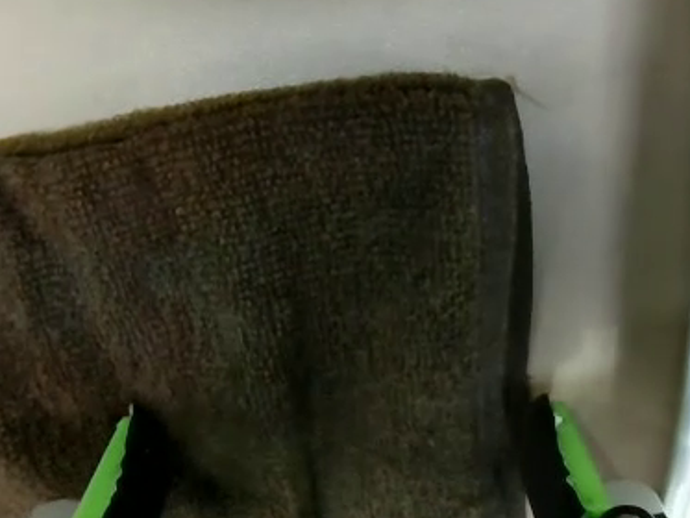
the cloth at pixel (x=187, y=263) distance from lens: 13 centimetres
depth reading for the point at (x=607, y=123): 13 centimetres
the point at (x=143, y=123) vs the point at (x=585, y=332) nearer camera: The point at (x=143, y=123)
